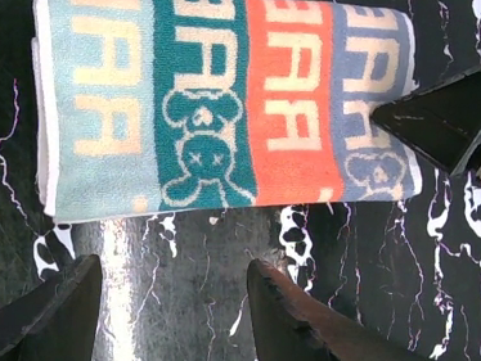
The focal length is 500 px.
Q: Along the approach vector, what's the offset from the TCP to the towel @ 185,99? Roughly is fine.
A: 16 cm
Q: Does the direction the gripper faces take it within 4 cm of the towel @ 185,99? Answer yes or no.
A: no
